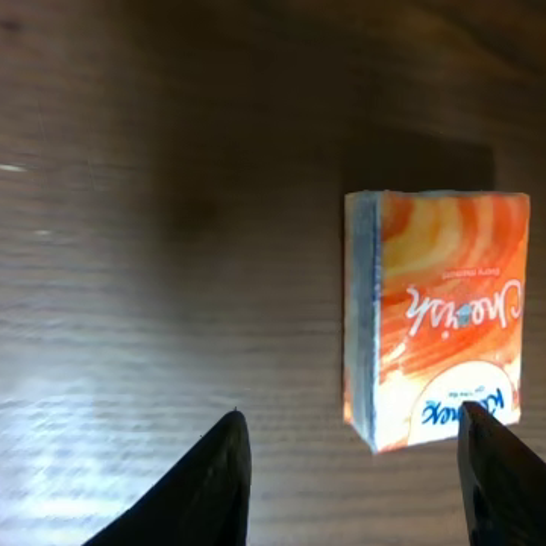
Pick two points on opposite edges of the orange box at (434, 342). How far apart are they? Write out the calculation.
Actual size ≈ 7.1 cm
Endpoints: (433, 440), (437, 191)
Size in the image = √((437 − 433)² + (440 − 191)²) = 249 px
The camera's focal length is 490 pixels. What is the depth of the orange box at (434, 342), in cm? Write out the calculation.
Distance = focal length × actual size ÷ size in the image = 490 × 7.1 ÷ 249 = 14.0 cm
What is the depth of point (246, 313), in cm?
15.1
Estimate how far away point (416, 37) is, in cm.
15.7
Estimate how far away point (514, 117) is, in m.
0.173
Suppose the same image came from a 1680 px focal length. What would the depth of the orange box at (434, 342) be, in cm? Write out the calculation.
Distance = focal length × actual size ÷ size in the image = 1680 × 7.1 ÷ 249 = 47.9 cm
